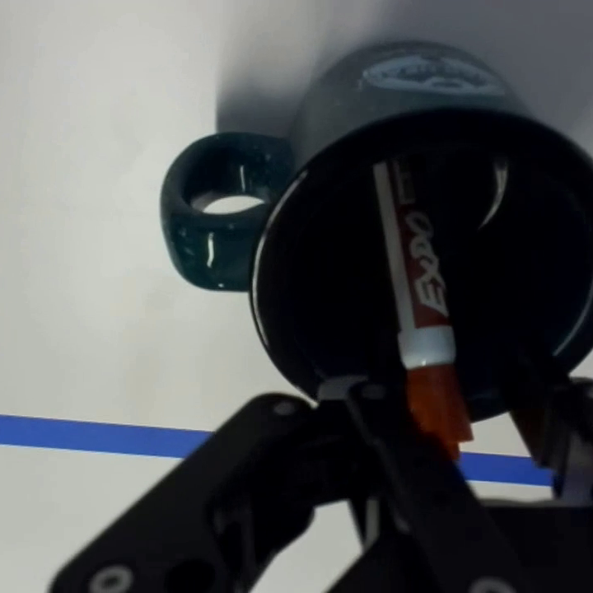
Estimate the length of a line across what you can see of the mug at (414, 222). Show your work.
Real size ~ 9.6 cm
Edges: (275, 364), (525, 110)
Apparent size = sqrt((525 - 275)**2 + (364 - 110)**2) = 356 px
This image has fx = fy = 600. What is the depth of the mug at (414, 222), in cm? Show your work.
Distance from the camera = focal length * real size / apparent size = 600 * 9.6 / 356 = 16.2 cm
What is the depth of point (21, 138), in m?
0.232
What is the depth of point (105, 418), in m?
0.323
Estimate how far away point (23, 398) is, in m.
0.313
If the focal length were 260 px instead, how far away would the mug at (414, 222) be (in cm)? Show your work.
Distance from the camera = focal length * real size / apparent size = 260 * 9.6 / 356 = 7.0 cm
